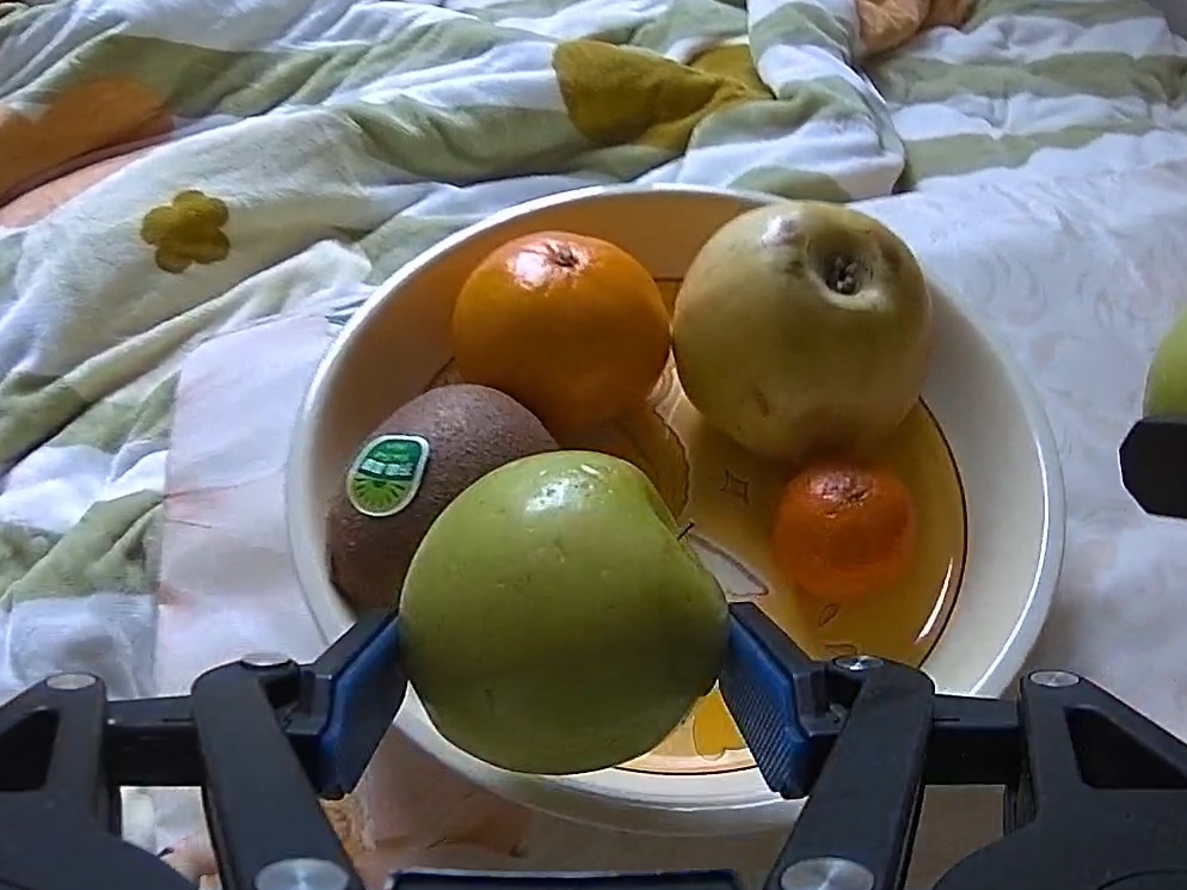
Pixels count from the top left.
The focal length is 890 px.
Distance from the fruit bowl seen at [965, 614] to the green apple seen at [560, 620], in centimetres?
12.9 cm
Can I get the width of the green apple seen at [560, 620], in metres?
0.045 m
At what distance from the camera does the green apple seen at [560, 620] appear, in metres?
0.119 m
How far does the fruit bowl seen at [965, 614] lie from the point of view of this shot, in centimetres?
19.9 cm
